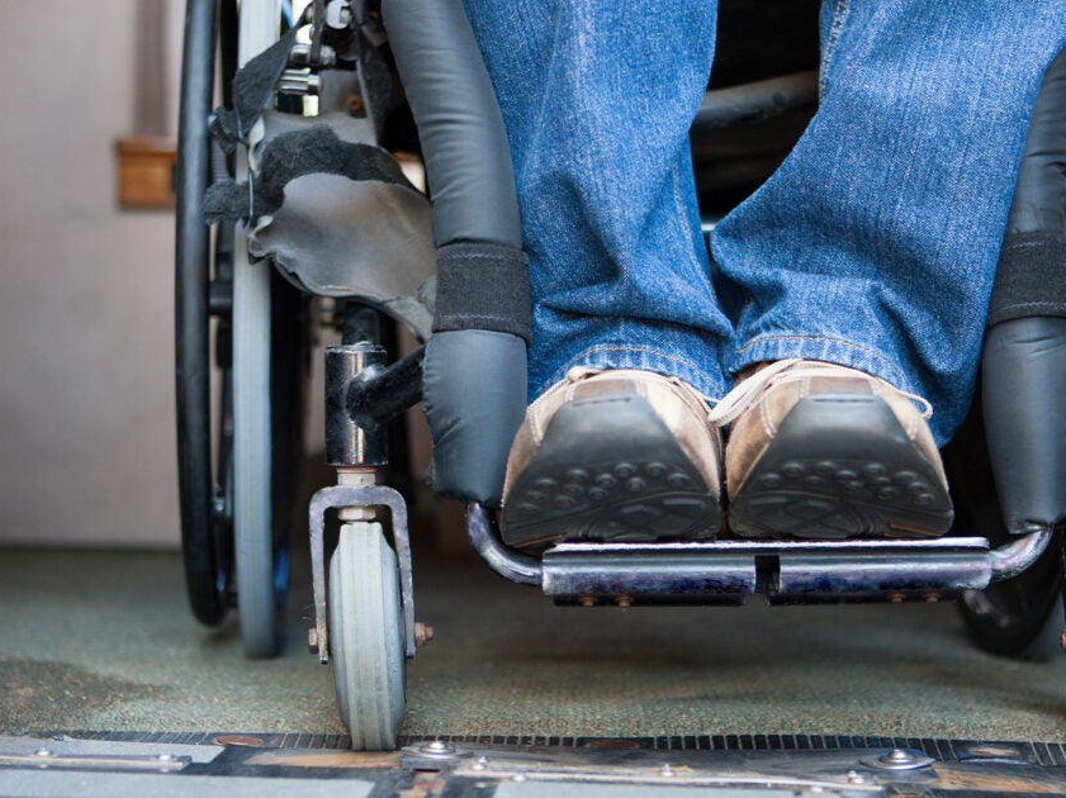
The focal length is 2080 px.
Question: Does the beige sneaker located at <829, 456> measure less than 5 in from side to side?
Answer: yes

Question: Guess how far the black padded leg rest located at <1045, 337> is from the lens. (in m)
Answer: 1.21 m

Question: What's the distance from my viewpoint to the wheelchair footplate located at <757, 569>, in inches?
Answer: 46 in

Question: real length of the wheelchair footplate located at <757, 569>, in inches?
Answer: 12 in

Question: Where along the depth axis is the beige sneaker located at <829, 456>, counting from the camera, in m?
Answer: 1.10 m

